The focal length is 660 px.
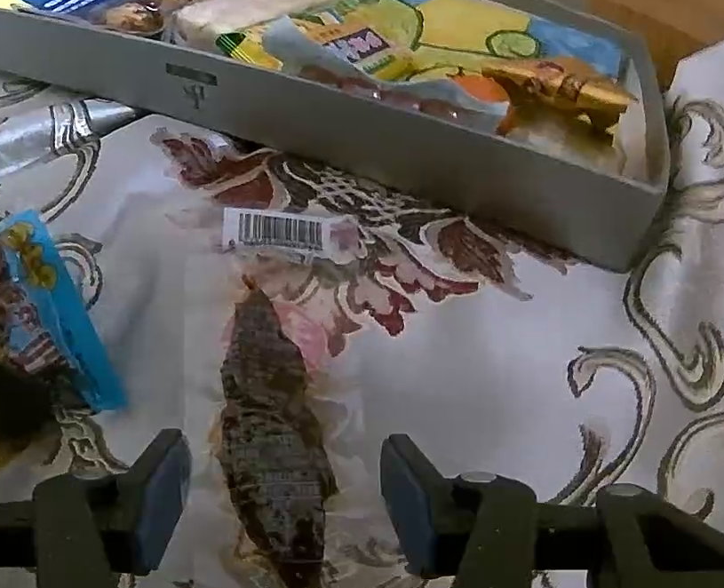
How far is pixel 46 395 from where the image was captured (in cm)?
17.9

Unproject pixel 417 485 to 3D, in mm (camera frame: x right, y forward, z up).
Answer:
(10, 109, -32)

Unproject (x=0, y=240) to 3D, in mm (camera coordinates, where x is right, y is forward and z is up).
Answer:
(-112, 186, 17)

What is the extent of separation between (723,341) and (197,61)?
21.9 cm

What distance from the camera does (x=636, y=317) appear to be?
8.10 inches

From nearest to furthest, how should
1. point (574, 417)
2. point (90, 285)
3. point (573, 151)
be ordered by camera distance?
point (574, 417) < point (90, 285) < point (573, 151)

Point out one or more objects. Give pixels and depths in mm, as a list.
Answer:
- grey tray (305,122): 242 mm
- dark brown strip (274,424): 145 mm

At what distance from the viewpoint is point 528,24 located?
1.366 feet

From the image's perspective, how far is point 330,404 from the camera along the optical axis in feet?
0.552

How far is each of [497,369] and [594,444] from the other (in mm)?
36

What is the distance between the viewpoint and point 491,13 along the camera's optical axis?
1.377ft

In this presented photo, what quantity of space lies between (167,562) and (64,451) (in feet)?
0.176

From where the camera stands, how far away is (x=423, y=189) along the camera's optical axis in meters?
0.241

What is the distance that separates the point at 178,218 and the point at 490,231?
111mm

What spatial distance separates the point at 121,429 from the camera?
18.4 cm

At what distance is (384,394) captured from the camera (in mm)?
185

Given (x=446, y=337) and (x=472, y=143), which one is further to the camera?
(x=472, y=143)
